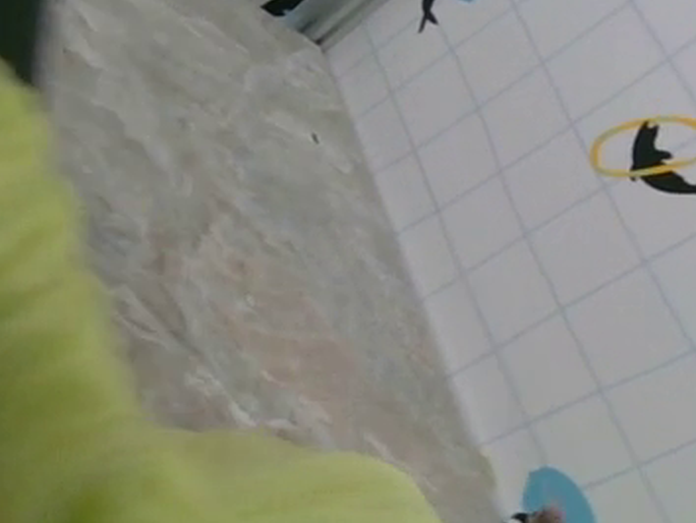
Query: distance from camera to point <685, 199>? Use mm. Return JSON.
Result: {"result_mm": 586}
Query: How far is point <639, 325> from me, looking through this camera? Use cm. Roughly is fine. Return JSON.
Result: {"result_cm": 59}
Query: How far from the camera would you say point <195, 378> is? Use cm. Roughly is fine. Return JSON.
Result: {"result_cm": 43}
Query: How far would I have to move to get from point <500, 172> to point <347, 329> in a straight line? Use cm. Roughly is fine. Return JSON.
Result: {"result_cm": 23}
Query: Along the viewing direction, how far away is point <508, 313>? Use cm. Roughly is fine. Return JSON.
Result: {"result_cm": 67}
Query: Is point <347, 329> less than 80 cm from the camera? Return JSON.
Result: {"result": true}
